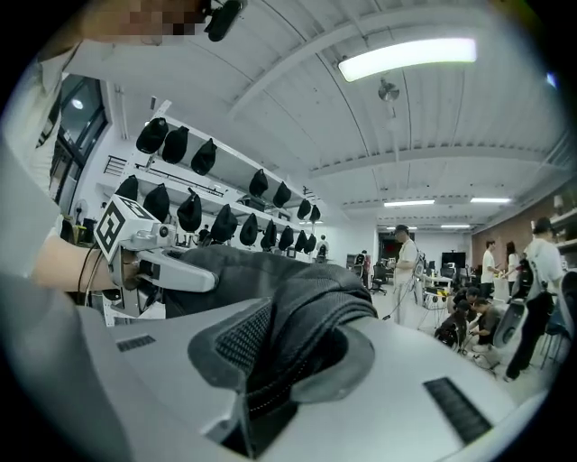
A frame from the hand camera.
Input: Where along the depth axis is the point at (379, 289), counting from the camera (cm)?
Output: 401 centimeters
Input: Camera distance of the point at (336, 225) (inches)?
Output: 195 inches
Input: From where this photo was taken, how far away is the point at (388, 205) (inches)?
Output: 112 inches
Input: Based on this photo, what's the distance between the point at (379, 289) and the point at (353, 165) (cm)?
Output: 416 centimeters
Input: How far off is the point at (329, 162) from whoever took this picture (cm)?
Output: 249 centimeters
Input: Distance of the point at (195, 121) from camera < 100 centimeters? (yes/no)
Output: No
